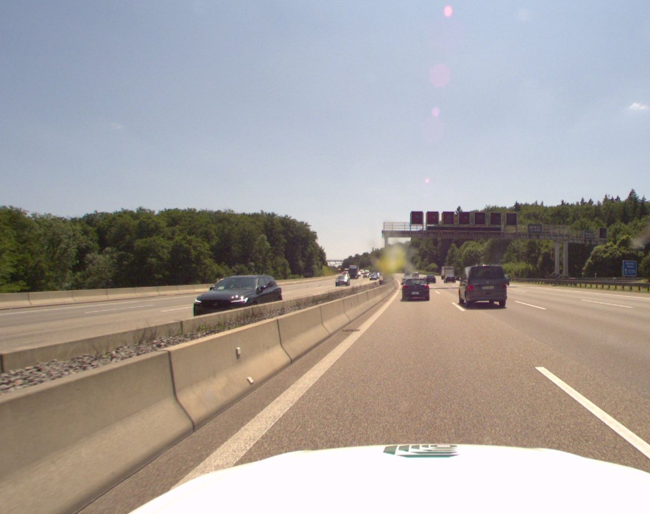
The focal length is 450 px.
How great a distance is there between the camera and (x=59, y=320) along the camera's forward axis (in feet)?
66.3

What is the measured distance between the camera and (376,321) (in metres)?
15.3

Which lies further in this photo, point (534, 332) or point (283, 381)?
point (534, 332)

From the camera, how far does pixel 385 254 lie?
178 ft

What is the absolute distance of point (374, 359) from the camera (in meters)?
8.24

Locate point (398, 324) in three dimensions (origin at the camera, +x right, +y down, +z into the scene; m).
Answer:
(2.43, 2.10, 14.01)

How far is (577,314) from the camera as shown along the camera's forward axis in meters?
15.0

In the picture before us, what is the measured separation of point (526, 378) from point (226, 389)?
4.10 metres

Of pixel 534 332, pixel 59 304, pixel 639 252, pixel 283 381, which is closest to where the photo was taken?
pixel 283 381

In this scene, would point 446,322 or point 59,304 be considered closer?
point 446,322

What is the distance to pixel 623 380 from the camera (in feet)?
18.2

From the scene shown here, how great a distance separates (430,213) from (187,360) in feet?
165

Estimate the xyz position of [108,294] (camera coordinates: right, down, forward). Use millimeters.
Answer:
(-16046, 2908, 38967)

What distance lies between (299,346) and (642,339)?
755cm

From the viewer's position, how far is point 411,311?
1852 centimetres

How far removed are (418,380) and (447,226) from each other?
48.4 meters

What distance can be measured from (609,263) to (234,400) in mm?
75390

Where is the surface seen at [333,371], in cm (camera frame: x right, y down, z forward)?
(21, 183, 738)

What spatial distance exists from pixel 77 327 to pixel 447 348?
1324cm

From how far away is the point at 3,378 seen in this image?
17.3 feet

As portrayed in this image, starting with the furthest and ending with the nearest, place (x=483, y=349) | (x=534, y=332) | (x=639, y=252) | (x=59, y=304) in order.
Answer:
(x=639, y=252)
(x=59, y=304)
(x=534, y=332)
(x=483, y=349)

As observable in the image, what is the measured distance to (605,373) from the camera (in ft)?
19.9

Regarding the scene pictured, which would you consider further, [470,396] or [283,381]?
[283,381]
